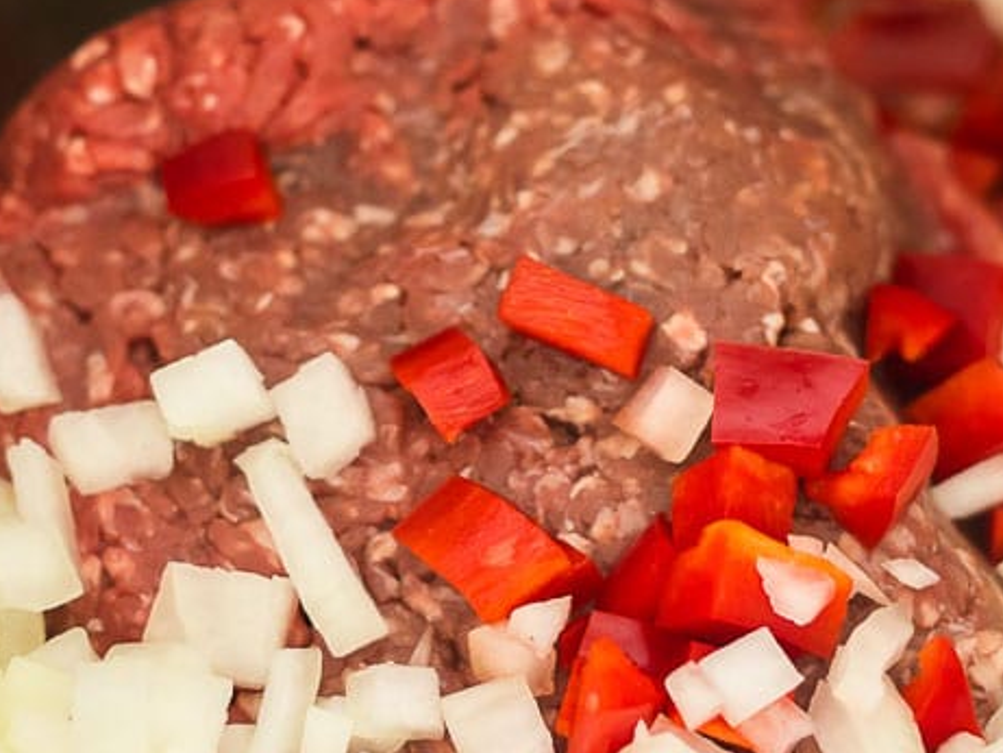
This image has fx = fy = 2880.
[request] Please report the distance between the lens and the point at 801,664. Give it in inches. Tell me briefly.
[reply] About 11.7 in from the camera.
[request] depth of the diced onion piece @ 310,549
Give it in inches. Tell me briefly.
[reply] Somewhere near 11.9 in.
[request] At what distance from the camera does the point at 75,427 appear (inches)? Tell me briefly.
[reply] About 12.2 in from the camera.
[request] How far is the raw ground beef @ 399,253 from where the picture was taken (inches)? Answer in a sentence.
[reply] It's roughly 12.5 in from the lens.
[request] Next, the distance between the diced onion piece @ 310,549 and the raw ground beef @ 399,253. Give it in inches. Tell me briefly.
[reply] Around 1.4 in.
